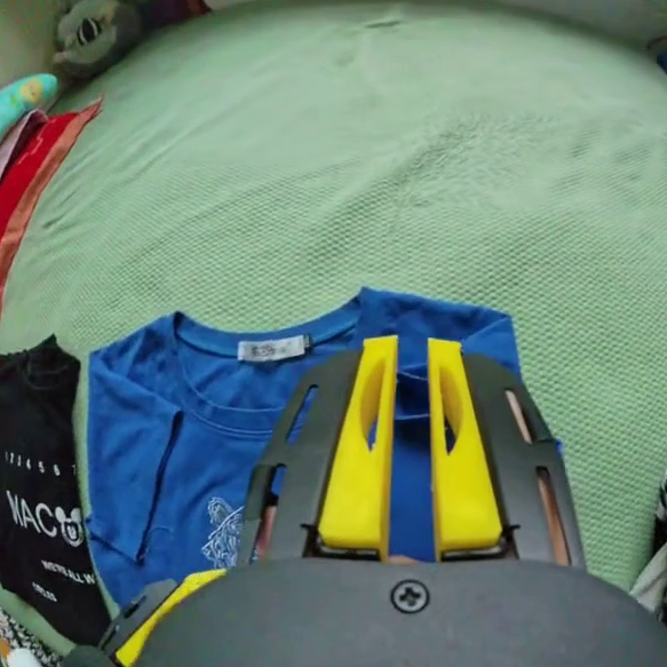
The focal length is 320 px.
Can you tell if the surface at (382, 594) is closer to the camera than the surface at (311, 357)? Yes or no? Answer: Yes.
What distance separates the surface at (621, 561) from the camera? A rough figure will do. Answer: About 7 inches.
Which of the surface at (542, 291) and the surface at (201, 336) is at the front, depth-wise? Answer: The surface at (542, 291), it seems.
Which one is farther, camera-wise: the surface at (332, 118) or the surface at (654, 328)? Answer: It's the surface at (332, 118).
